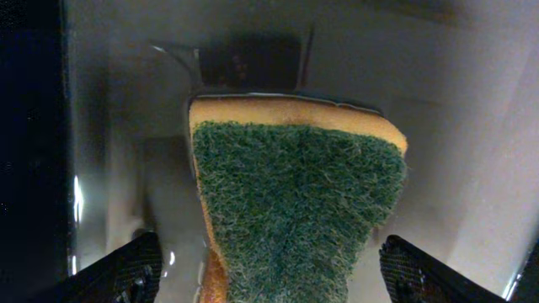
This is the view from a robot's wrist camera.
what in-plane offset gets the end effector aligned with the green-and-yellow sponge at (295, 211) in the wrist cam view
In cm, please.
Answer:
right: 0.8, then up: 2.1
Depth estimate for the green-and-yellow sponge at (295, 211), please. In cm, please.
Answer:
8.0
